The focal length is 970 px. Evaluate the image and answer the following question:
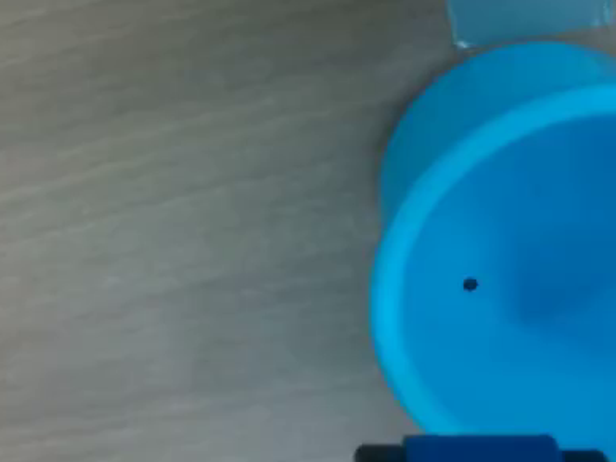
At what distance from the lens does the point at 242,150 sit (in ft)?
0.91

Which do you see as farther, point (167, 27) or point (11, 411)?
point (11, 411)

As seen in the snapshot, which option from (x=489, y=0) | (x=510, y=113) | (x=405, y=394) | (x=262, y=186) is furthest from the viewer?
(x=262, y=186)

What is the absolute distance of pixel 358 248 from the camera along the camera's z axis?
29.2cm

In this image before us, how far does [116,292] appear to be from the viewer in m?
0.30

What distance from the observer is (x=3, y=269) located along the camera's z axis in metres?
0.29

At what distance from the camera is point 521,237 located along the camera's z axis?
286 mm

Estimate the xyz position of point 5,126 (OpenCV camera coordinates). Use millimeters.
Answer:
(-86, -30, 274)

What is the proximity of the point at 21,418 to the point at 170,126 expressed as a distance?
0.366 ft

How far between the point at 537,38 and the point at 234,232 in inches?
4.06

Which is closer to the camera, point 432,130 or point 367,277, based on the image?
point 432,130

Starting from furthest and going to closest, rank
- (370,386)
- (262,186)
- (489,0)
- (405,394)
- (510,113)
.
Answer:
(370,386), (262,186), (489,0), (405,394), (510,113)

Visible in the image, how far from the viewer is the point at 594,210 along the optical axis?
0.28 m

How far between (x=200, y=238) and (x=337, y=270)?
4.2cm

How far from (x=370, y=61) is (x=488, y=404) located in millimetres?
97

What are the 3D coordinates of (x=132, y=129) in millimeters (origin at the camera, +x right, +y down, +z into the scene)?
(-50, -29, 275)

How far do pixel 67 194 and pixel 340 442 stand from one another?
11.9 centimetres

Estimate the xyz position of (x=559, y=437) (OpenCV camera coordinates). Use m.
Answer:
(0.060, 0.049, 0.239)

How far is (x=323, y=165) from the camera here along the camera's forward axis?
0.28 meters

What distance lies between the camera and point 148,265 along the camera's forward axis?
293mm

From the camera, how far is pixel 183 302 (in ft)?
0.98

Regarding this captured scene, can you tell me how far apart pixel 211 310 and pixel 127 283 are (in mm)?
27

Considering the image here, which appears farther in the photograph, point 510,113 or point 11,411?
point 11,411
